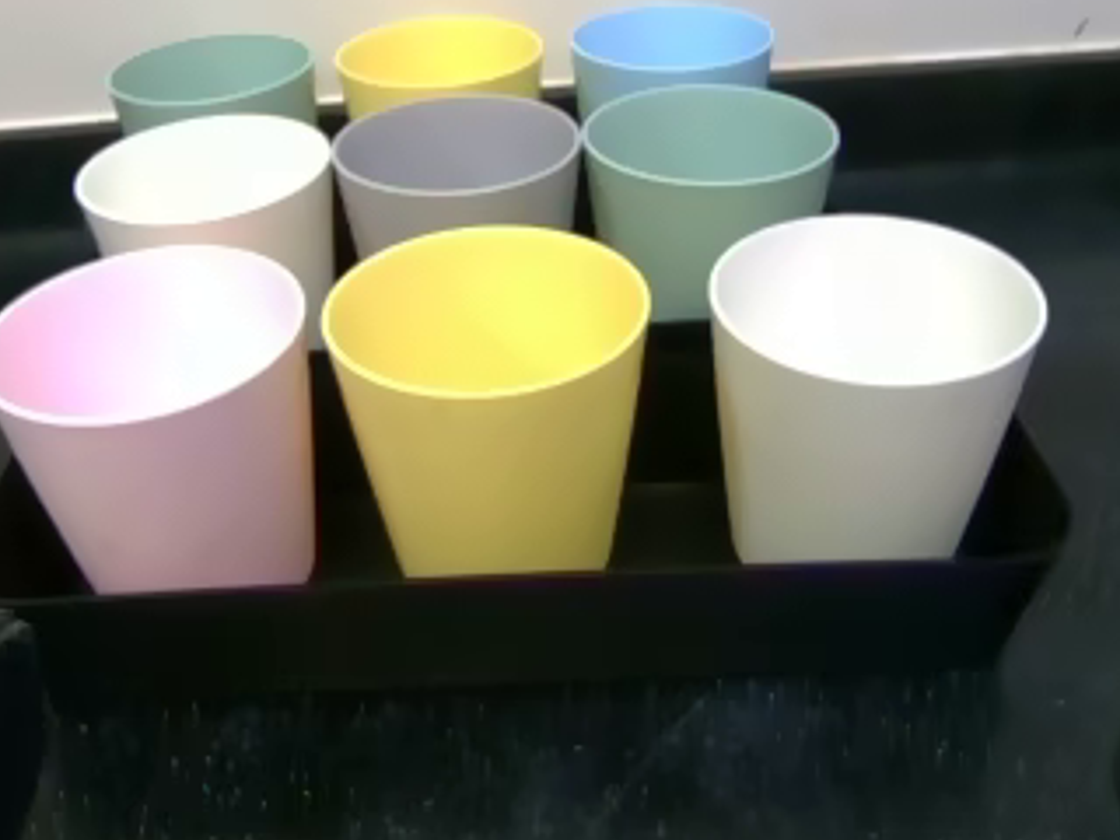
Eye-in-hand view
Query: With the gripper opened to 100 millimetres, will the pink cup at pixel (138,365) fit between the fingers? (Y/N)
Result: Y
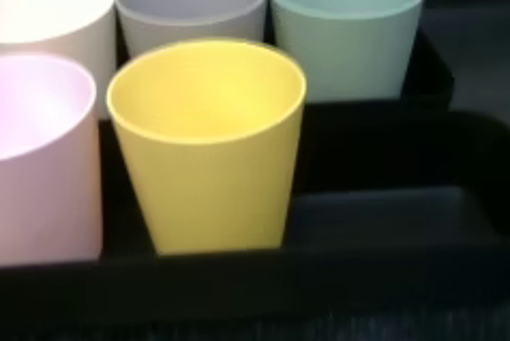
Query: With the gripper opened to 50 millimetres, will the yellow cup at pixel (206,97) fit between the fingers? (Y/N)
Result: N
